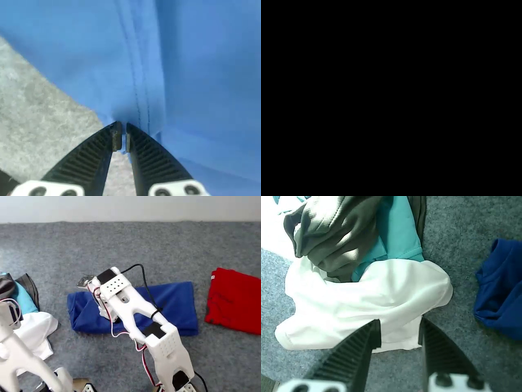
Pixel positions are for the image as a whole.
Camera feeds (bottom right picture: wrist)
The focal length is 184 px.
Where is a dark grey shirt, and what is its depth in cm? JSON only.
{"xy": [334, 225], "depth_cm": 16.9}
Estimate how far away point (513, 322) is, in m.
0.215
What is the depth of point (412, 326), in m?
0.255
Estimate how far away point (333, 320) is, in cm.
19.6
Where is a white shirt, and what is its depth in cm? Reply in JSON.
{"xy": [362, 294], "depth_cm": 19.0}
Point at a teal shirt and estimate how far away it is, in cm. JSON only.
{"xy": [398, 233], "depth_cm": 22.7}
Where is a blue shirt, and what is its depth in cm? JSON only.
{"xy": [501, 289], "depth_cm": 22.7}
